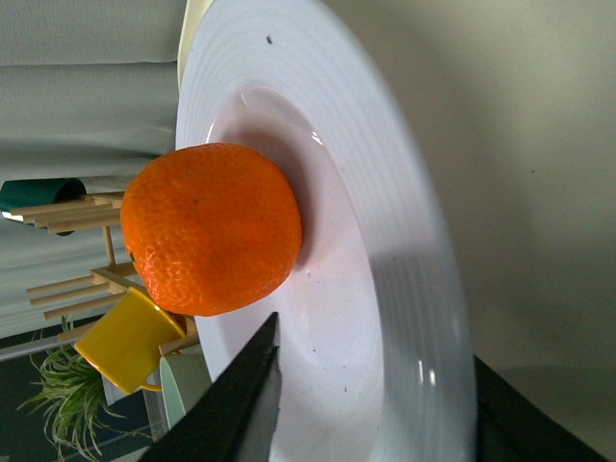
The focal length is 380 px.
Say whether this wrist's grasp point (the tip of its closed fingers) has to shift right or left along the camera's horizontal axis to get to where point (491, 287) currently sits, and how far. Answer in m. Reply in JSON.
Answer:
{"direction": "right", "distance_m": 0.038}

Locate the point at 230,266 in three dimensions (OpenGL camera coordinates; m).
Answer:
(-0.028, -0.011, -0.139)

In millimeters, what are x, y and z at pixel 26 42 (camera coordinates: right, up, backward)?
(-165, 113, -223)

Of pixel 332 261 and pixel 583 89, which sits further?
pixel 332 261

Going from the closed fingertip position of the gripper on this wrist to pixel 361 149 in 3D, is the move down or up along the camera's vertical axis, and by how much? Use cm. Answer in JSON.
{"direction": "up", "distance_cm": 4.2}

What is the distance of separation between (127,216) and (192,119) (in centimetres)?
7.4

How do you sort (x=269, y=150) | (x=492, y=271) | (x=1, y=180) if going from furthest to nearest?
(x=1, y=180)
(x=269, y=150)
(x=492, y=271)

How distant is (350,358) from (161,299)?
79 millimetres

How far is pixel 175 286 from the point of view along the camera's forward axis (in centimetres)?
13.6

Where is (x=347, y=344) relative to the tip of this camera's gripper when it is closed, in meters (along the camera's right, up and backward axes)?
(0.008, -0.022, -0.057)

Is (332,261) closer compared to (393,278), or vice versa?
(393,278)

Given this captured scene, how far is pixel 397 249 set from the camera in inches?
3.22

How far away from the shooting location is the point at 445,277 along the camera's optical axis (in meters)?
0.073

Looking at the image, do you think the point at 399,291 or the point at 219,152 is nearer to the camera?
the point at 399,291

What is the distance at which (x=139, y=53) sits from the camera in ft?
0.871

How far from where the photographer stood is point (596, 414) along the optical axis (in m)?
0.078

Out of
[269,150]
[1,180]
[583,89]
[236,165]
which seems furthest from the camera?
[1,180]

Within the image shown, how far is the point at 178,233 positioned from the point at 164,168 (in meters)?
0.026

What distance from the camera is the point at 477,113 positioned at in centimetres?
8.8

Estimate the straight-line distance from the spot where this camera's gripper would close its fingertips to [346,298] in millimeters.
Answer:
52

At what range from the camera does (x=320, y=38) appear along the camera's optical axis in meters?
0.089

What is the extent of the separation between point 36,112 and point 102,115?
0.048 m

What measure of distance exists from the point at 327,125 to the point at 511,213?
0.048 m

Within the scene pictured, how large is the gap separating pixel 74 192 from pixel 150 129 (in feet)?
0.638

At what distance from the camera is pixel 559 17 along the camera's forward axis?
0.070 metres

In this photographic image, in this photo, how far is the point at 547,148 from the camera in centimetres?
7.6

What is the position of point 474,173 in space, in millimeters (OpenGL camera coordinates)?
(40, 15, -92)
